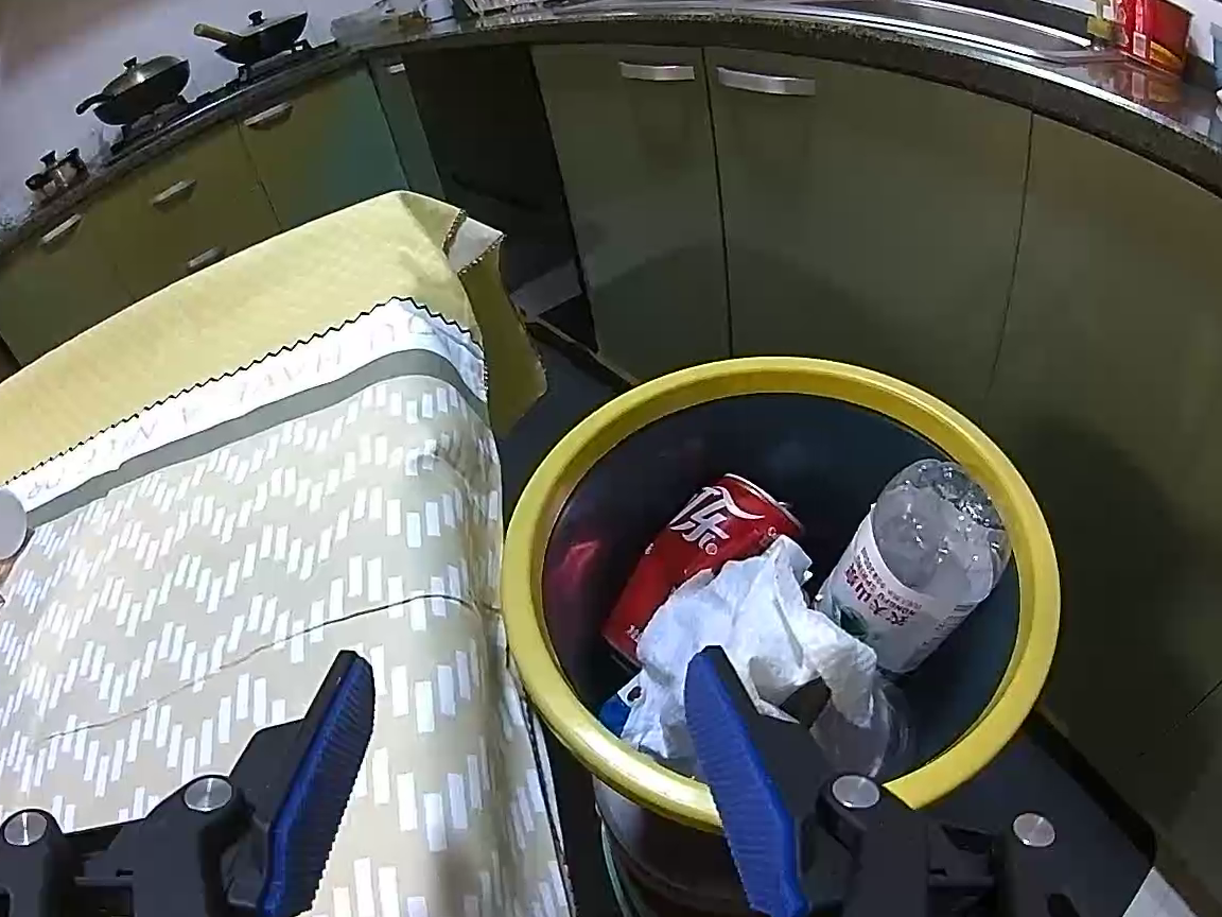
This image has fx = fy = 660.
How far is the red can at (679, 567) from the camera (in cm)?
34.3
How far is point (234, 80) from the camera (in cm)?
161.5
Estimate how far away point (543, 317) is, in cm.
151.9
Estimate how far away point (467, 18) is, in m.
1.425
